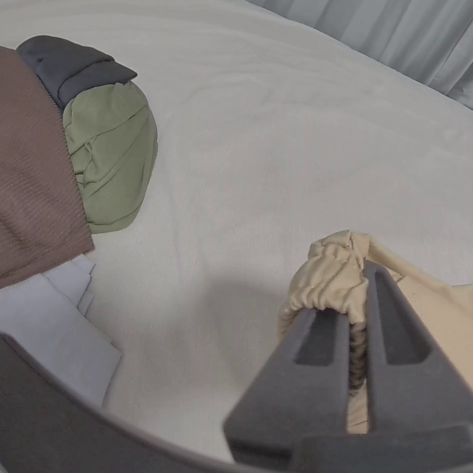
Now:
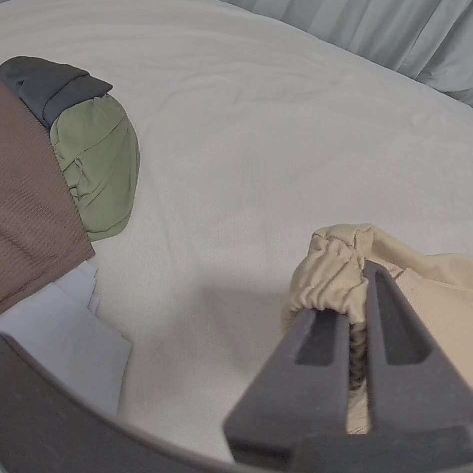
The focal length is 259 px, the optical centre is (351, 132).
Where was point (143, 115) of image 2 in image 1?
[166, 107]
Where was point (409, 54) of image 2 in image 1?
[442, 68]
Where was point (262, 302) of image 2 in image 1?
[274, 322]
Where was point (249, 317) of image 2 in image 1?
[259, 338]
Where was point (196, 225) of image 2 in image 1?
[210, 229]
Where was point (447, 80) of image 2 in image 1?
out of view
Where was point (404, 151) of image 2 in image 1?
[436, 167]
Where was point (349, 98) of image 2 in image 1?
[380, 108]
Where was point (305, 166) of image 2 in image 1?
[333, 175]
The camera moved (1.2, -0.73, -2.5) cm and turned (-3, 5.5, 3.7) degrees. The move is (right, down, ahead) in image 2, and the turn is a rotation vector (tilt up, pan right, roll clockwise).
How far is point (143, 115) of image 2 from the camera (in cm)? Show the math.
In image 1: (166, 107)
Lens distortion: too large to triangulate
Depth ≈ 27.3 cm
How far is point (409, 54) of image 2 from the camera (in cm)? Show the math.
In image 1: (442, 68)
Lens distortion: small
Corrected for the turn = (442, 68) rotated by (3, -5.5, -3.7) degrees = (411, 51)
Disparity in y = 51 - 54 = -3 px, too small to triangulate
Depth ≈ 126.6 cm
